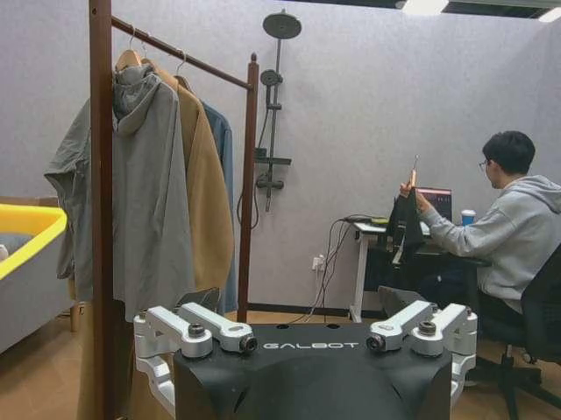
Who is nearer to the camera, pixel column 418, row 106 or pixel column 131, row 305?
pixel column 131, row 305
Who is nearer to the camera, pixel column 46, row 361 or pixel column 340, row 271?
pixel column 46, row 361
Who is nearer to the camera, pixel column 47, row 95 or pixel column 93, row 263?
pixel column 93, row 263
